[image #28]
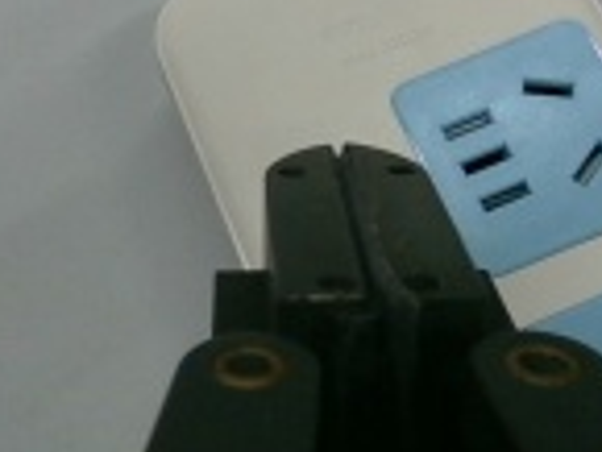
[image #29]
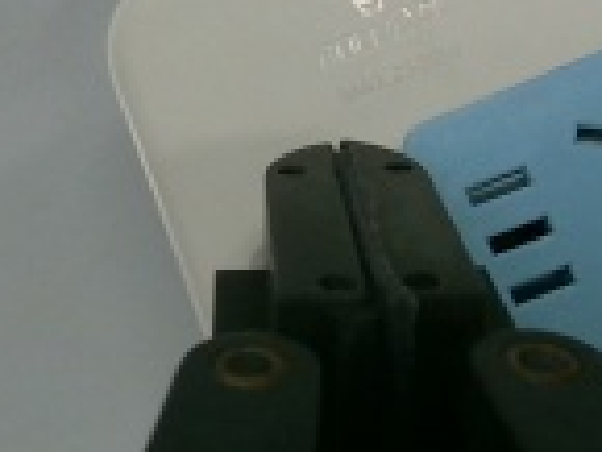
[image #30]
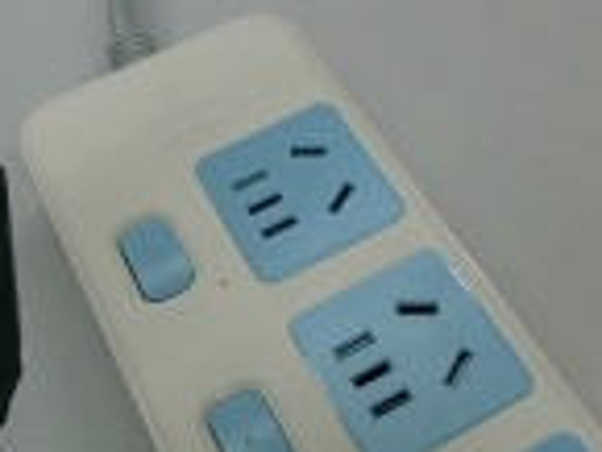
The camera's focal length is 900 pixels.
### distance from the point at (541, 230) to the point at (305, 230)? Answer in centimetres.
6.6 cm

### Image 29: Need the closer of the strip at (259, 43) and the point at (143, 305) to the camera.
The strip at (259, 43)

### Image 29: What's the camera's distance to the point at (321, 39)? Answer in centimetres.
11.5 cm

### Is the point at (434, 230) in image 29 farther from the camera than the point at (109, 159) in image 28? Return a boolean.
False

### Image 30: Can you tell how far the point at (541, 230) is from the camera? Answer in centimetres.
22.0 cm

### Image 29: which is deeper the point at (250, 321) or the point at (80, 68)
The point at (80, 68)

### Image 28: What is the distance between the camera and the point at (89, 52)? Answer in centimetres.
18.3 cm

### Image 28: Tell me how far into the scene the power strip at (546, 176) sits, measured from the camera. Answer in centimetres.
13.9 cm

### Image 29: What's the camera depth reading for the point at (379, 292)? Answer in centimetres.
7.8 cm

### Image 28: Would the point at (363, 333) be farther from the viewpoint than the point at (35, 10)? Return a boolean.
False

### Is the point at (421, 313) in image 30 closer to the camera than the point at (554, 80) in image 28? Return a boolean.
False

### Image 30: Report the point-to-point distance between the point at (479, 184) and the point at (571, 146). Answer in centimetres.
2.7 cm

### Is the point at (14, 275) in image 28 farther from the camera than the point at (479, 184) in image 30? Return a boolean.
False

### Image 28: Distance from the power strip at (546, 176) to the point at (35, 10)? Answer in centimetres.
11.1 cm

